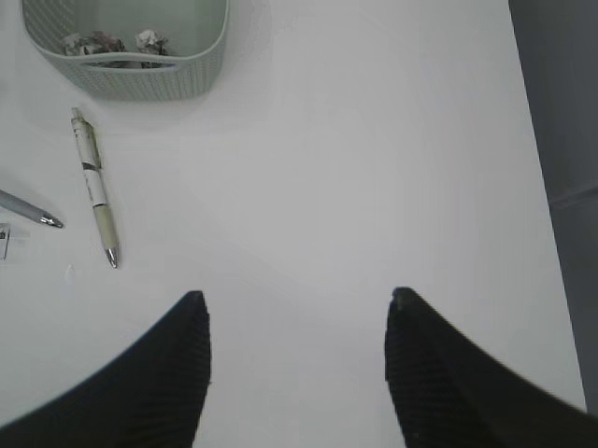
1. camera to the cream pen at x=94, y=189 distance pls
(Unit: cm) Answer in JSON.
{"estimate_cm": 39.7}
2. Find the depth of pixel x=390, y=118. (Unit: cm) Answer in JSON.
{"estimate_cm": 46.4}
3. how far behind pixel x=414, y=413, depth-wise, is pixel x=500, y=45? (Unit: cm) Answer in JSON.
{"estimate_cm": 40.3}
4. Camera distance of pixel x=503, y=275? (Unit: cm) Answer in JSON.
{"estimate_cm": 44.1}
5. At what distance from the camera does pixel x=44, y=32 appear? (Unit: cm) Answer in JSON.
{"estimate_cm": 36.9}
